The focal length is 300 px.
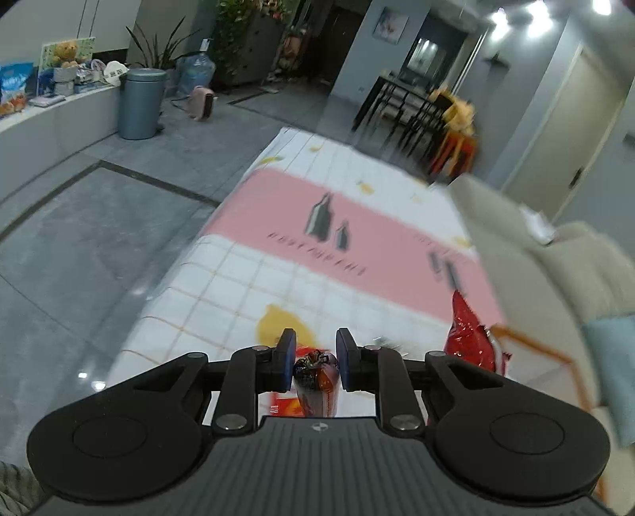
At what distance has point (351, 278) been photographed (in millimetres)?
442

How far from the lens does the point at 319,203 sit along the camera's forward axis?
22.78 inches

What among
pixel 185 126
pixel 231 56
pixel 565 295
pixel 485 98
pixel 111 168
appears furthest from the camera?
pixel 485 98

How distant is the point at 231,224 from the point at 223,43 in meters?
2.65

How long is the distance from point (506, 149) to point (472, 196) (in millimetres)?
1596

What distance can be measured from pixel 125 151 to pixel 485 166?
271.0 centimetres

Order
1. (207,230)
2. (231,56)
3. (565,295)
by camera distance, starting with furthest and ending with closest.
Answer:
1. (231,56)
2. (565,295)
3. (207,230)

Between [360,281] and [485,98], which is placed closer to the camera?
[360,281]

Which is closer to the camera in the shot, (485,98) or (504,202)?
(504,202)

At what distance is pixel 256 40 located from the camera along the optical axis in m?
2.35

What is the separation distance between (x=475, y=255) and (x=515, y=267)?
211mm

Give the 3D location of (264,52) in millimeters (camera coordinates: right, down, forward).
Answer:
(-639, -2484, 2753)

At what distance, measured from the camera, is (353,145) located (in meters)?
2.50

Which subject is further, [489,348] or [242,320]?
[242,320]

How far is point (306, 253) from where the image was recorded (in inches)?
17.58

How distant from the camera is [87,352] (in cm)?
52.3

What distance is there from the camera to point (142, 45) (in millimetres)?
1220

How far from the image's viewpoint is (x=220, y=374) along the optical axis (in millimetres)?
89

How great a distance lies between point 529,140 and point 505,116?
0.37m

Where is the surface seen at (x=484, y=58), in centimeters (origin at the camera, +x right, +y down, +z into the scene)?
(196.3, -248.1, 247.0)

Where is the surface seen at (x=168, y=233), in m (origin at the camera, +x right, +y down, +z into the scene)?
(-0.509, -0.111, 0.902)

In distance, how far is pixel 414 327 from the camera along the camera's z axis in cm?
41.4

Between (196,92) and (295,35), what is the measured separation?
12.519 ft
